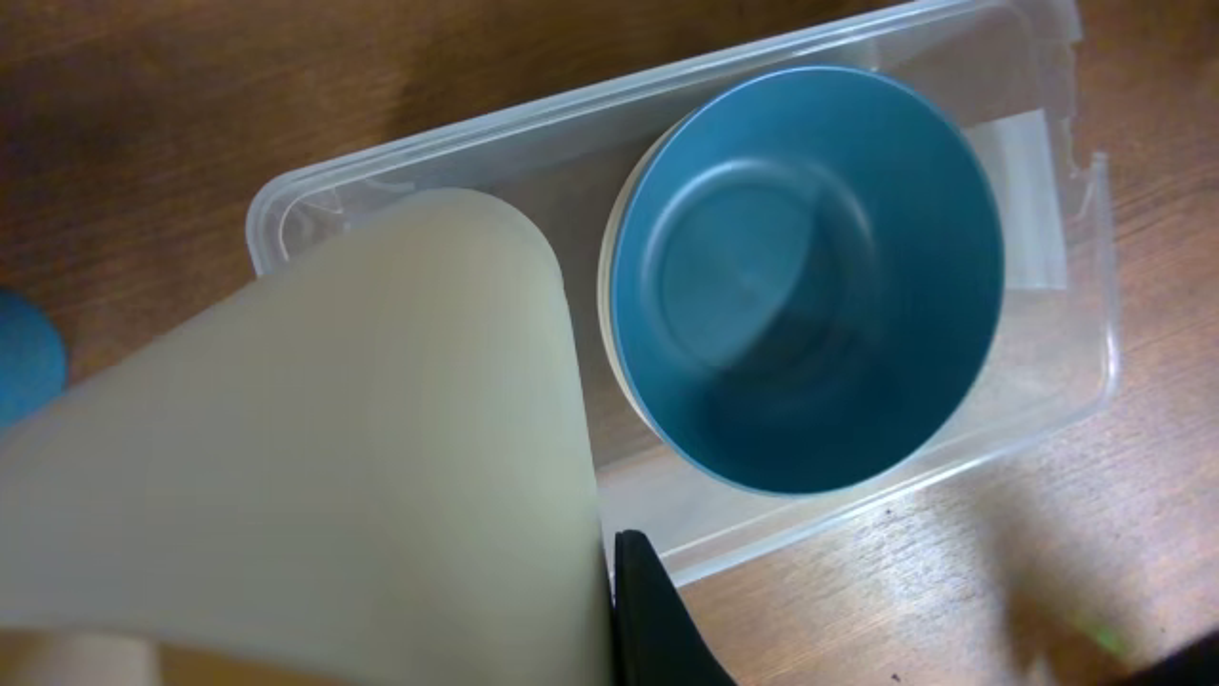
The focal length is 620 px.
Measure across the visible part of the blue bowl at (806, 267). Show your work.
True span: about 16.5 cm
Opposite edges: (806, 69), (806, 492)
Span in pixels = 492 - 69 = 423 px
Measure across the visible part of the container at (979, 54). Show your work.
True span: about 18.6 cm
Opposite edges: (646, 71), (776, 547)
Span in pixels = sqrt((776 - 646)^2 + (547 - 71)^2) = 493 px
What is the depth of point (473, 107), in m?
0.295
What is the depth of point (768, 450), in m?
0.279
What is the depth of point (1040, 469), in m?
0.391
